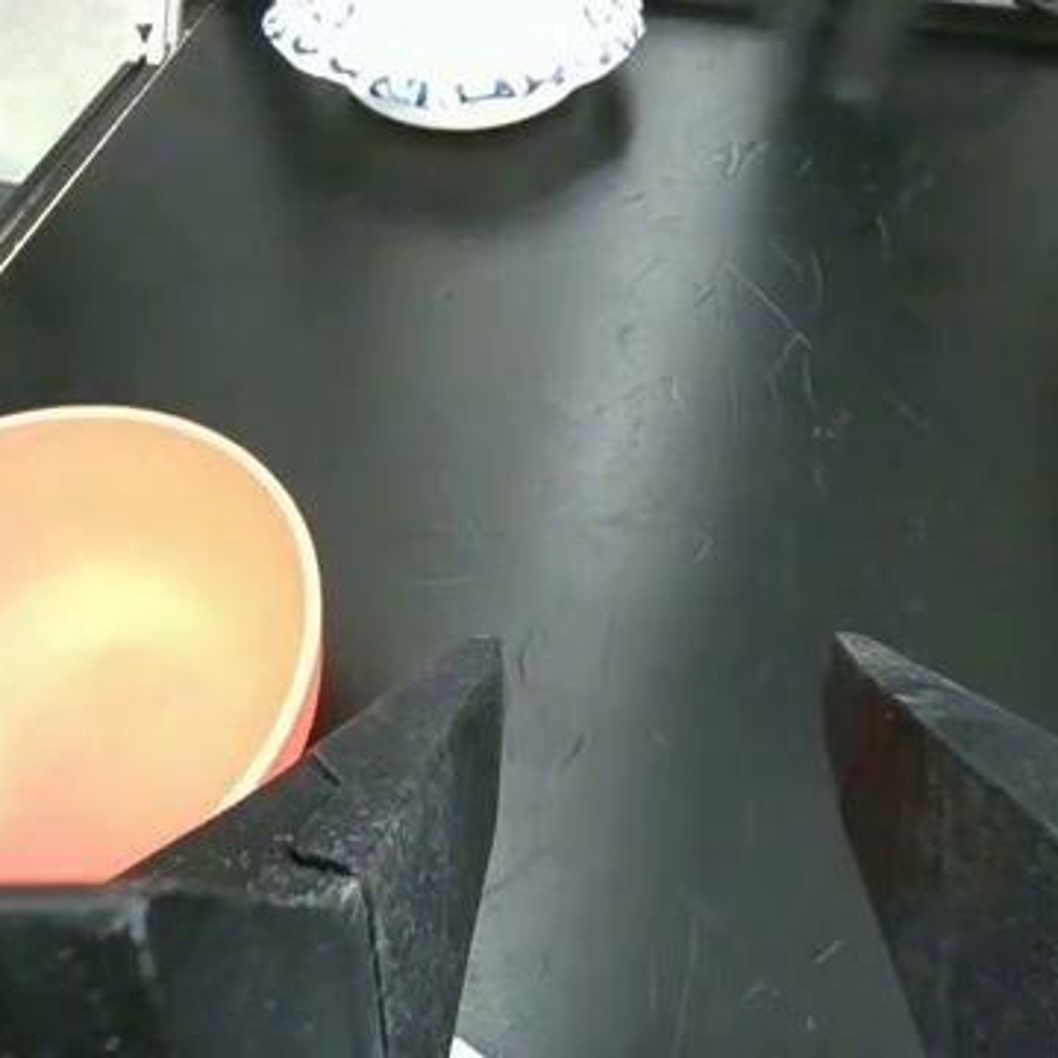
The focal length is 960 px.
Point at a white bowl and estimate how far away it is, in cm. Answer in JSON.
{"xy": [454, 63], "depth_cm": 45.2}
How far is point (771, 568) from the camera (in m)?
0.330
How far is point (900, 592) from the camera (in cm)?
32.5
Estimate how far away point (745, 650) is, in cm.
31.2
